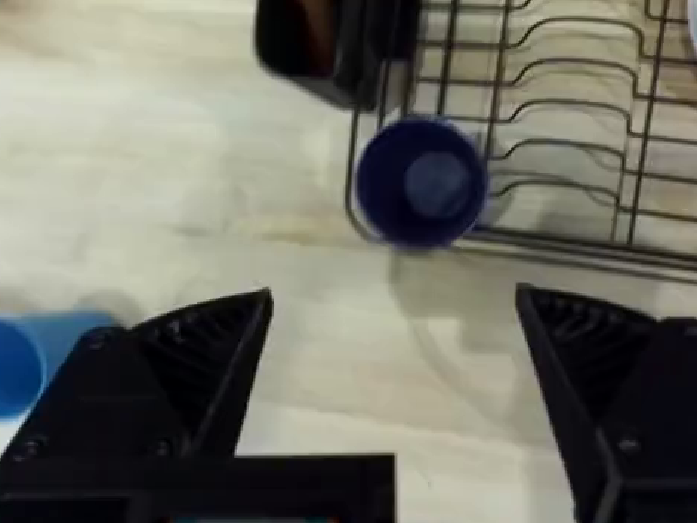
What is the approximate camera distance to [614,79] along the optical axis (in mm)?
386

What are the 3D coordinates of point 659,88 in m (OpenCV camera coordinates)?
(0.227, -0.127, 0.379)

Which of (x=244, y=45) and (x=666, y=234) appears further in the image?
(x=244, y=45)

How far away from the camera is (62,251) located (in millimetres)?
495

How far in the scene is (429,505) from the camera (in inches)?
17.20

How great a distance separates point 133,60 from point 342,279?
0.845ft

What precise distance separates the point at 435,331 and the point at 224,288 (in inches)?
7.10

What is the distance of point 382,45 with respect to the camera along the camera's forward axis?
14.46 inches

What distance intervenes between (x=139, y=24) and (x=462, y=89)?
27.8cm

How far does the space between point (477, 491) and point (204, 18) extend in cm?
44.4

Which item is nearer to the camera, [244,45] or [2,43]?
[244,45]

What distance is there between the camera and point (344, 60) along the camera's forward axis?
0.306 m

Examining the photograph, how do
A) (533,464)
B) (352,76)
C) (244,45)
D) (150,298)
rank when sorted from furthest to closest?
1. (150,298)
2. (244,45)
3. (533,464)
4. (352,76)

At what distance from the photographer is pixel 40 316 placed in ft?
1.362

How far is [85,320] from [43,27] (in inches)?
10.20

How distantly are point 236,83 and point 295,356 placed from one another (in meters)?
0.230

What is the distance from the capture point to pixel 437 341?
427 mm

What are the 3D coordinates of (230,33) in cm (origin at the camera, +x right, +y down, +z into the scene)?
(-9.7, -18.8, 45.0)

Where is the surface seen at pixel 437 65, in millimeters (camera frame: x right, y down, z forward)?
(69, -151, 413)

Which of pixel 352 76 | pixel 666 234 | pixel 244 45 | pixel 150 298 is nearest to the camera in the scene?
pixel 352 76

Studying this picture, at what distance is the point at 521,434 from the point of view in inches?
16.44

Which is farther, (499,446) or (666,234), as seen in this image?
(499,446)

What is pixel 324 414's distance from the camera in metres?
0.452
